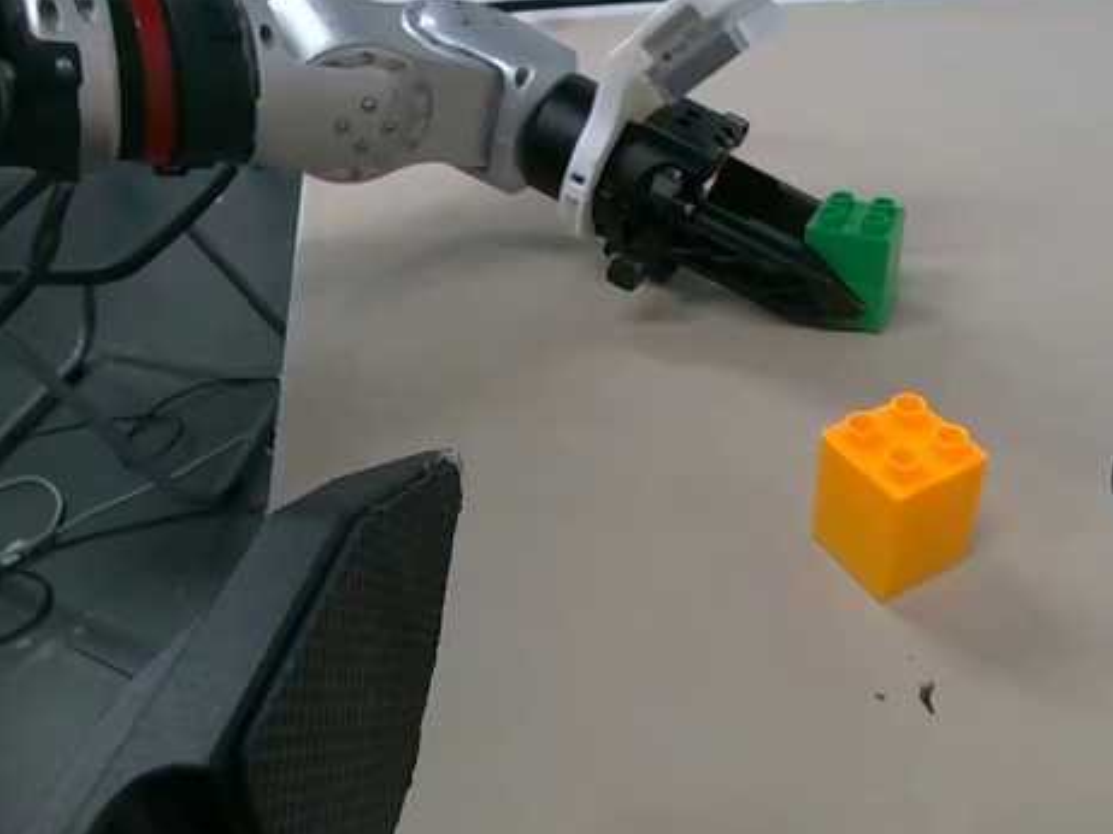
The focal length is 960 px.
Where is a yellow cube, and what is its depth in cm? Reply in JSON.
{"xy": [899, 495], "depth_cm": 22.5}
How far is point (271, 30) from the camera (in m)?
0.313
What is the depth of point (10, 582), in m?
1.237
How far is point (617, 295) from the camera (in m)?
0.371
